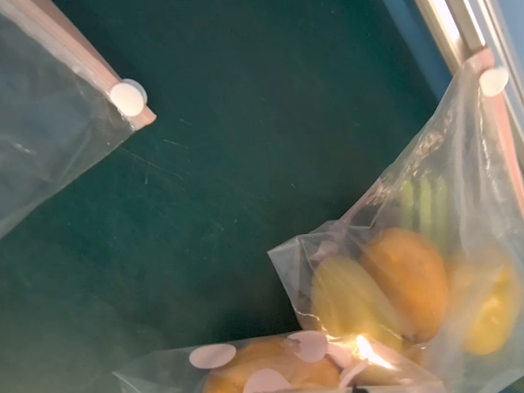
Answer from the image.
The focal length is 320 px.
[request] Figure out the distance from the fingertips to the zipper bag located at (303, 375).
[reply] approximately 6.4 centimetres
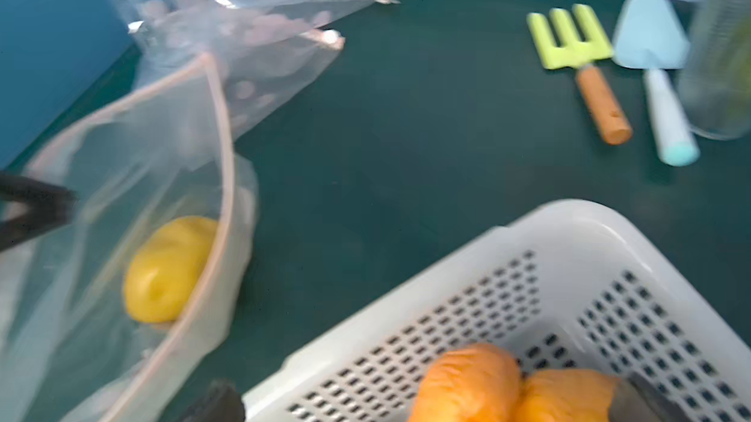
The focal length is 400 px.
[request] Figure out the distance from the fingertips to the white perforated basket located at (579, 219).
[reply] approximately 17.6 centimetres
